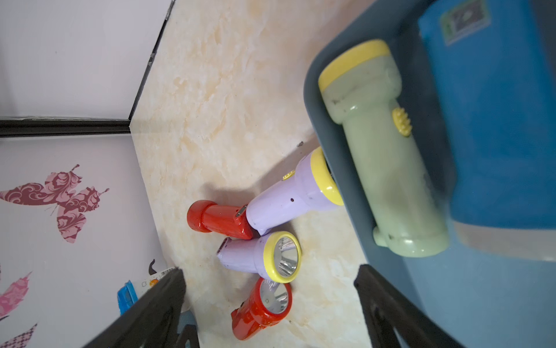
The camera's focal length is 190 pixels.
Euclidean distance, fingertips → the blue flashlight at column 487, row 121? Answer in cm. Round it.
12 cm.
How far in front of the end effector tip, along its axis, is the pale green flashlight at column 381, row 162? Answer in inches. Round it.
2 in.
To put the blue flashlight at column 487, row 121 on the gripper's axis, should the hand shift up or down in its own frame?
Up.
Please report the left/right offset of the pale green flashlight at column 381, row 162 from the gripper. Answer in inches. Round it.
Right: 3 in.
